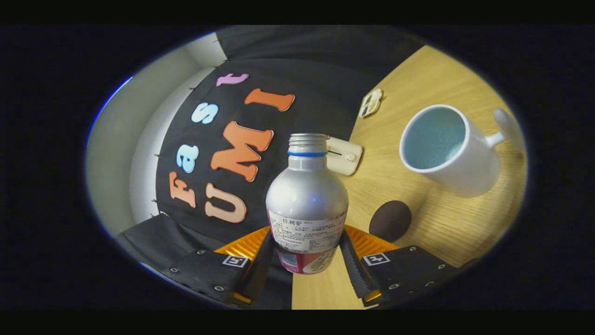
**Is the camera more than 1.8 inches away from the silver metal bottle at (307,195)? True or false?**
True.

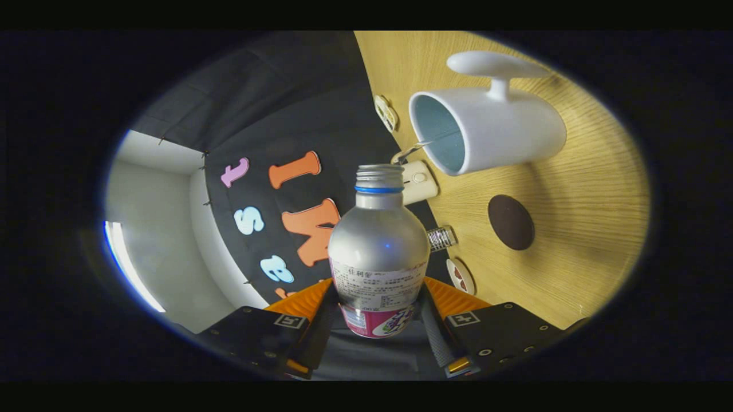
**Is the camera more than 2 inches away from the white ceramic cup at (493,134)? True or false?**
True.

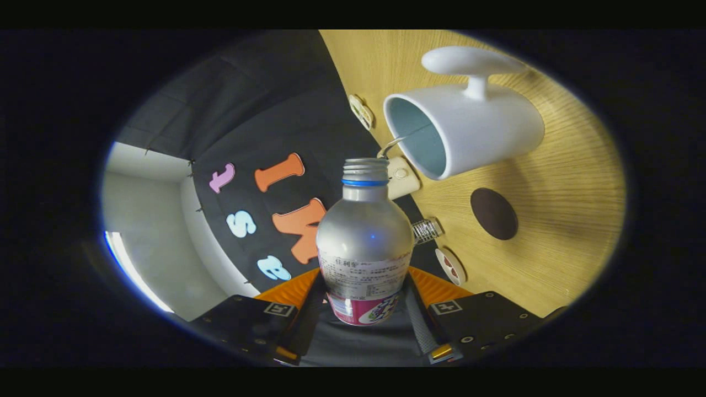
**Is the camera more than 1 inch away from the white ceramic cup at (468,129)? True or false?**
True.

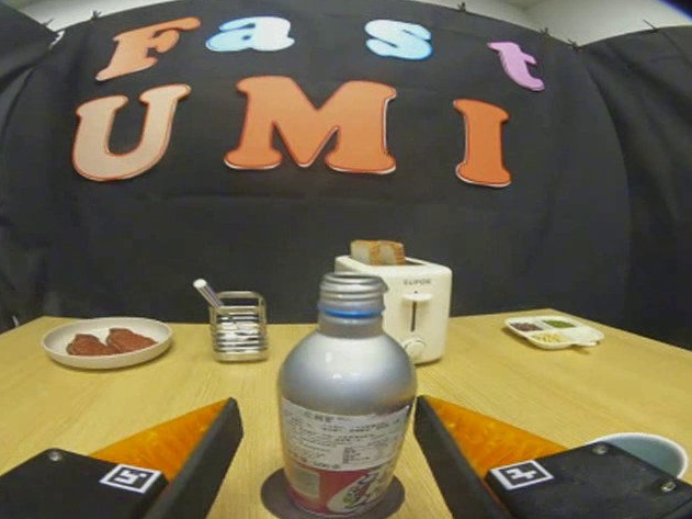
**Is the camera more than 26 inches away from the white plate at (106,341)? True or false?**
False.

